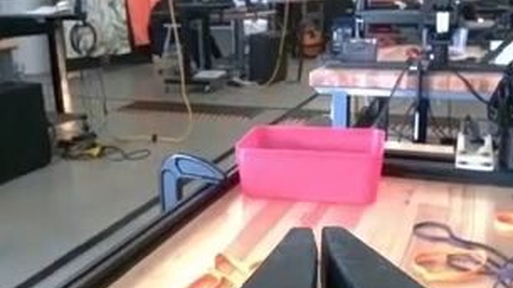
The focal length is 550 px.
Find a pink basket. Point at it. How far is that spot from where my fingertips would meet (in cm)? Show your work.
Where the fingertips would meet: pixel (323, 255), depth ≈ 11.0 cm
Pink basket: pixel (305, 164), depth ≈ 66.1 cm
Forward = object depth - fingertip depth = 66.1 - 11.0 = 55.1 cm
Right of the fingertips ≈ 2.9 cm
Down from the fingertips ≈ -1.4 cm
Distance = √(forward² + right² + down²) = √(55.1² + 2.9² + (-1.4)²) = 55.2 cm
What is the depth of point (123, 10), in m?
5.07
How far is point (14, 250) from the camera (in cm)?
253.7
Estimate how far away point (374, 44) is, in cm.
203.8
